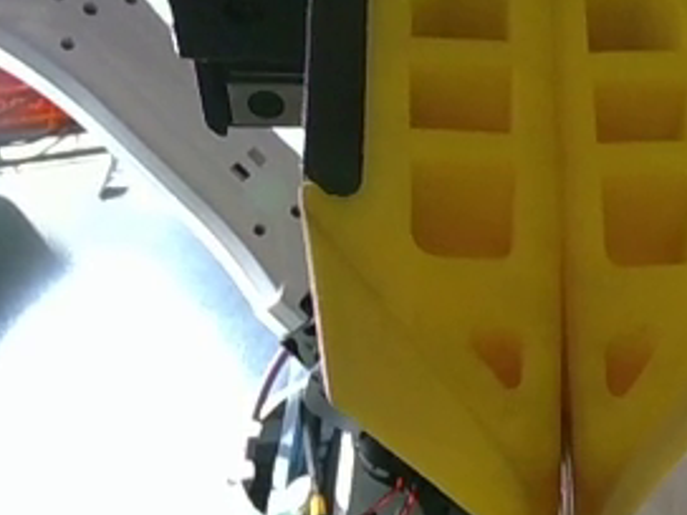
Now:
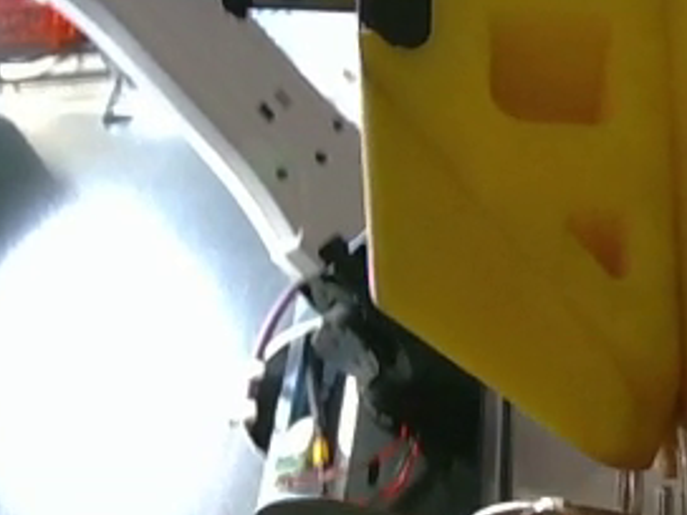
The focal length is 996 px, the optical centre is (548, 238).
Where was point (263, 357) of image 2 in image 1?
[260, 417]
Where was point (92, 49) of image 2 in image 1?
[83, 127]
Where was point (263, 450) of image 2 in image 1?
[262, 508]
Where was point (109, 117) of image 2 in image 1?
[106, 190]
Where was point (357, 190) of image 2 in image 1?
hidden
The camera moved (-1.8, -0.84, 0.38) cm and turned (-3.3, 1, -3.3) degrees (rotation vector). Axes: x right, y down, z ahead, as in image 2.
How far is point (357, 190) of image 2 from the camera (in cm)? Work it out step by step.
In image 1: hidden, so can't triangulate
Estimated depth ≈ 44.7 cm
